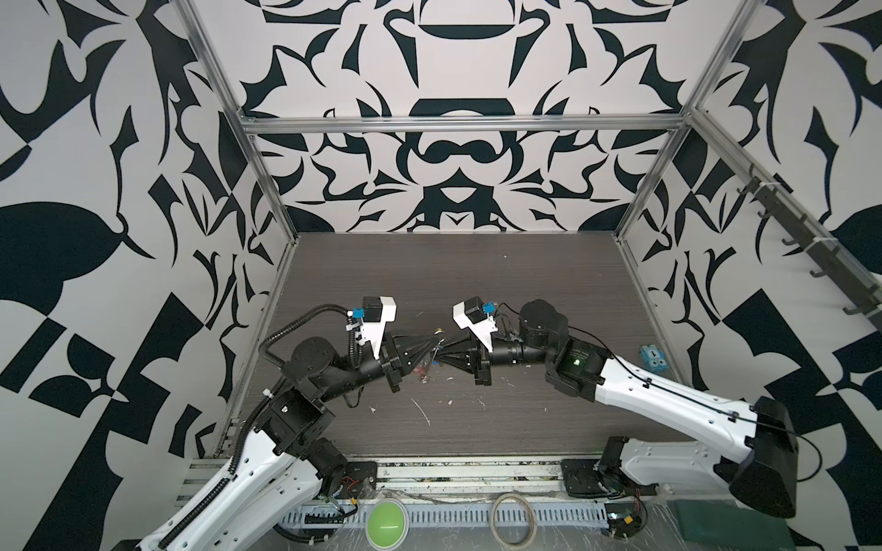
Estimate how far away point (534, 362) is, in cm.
57.4
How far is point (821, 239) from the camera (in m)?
0.596
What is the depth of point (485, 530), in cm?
69.8
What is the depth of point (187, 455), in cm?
75.7
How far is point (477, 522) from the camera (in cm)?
70.8
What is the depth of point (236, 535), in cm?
51.7
